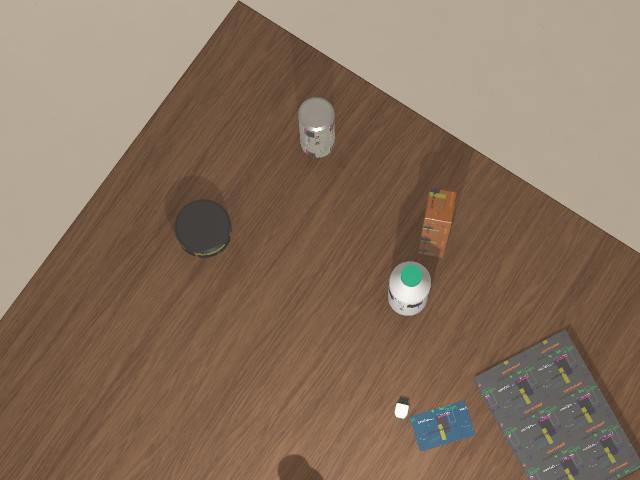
The surface at x=95, y=11 is at a depth of 3.20 metres.
A string stretched from the box seen at x=437, y=222 to the can seen at x=203, y=228 would measure 0.38 metres.
The bottle seen at x=409, y=288 sits 2.25 metres from the camera.
Measured from the camera, the can seen at x=203, y=228 is 2.37 metres away.
The estimated depth of the box seen at x=437, y=222 from the camera is 2.20 metres.
The real-world distance between the bottle seen at x=409, y=288 and the card seen at x=442, y=425 is approximately 0.22 metres.
